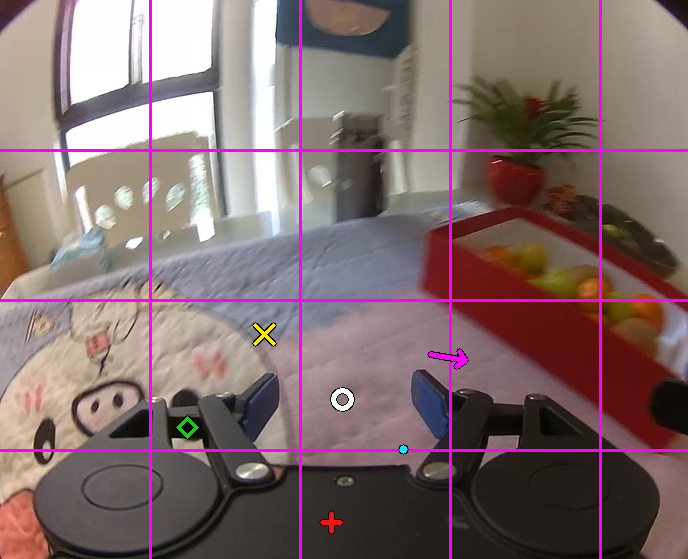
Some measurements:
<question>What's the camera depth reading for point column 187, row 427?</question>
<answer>3.2in</answer>
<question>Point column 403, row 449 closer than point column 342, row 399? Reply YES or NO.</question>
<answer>YES</answer>
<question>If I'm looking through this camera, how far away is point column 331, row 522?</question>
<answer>1.8in</answer>
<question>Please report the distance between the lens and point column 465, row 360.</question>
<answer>9.5in</answer>
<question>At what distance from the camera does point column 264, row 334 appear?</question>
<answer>10.4in</answer>
